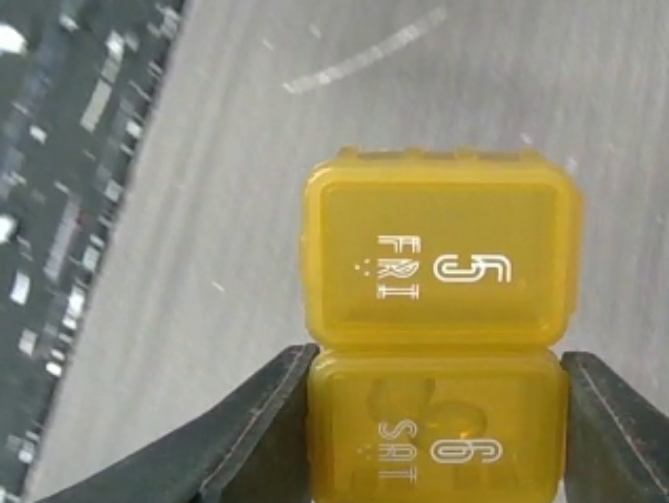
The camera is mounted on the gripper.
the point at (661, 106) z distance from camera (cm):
32.2
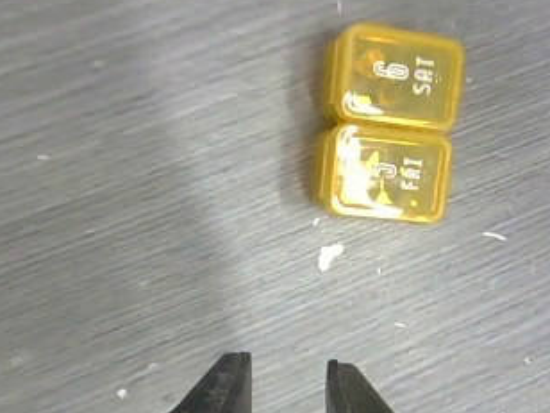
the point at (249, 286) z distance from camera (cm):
23.4
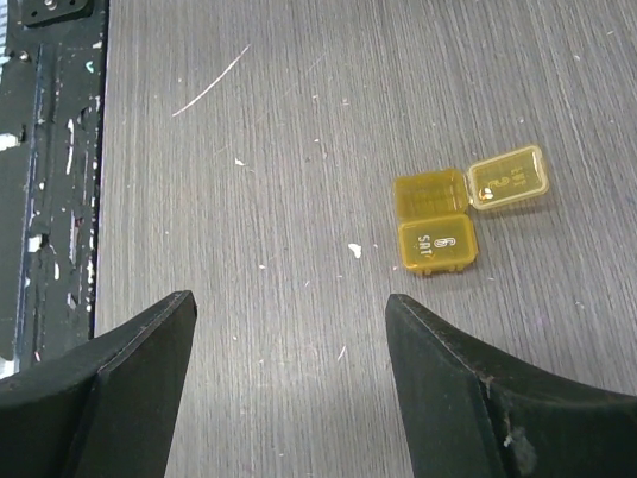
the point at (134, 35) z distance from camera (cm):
38.6
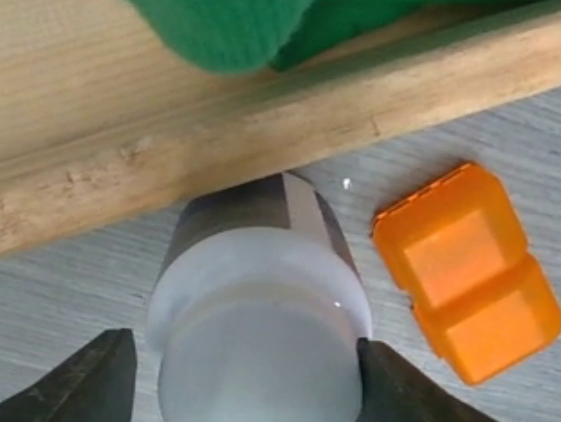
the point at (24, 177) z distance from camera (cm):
15.3
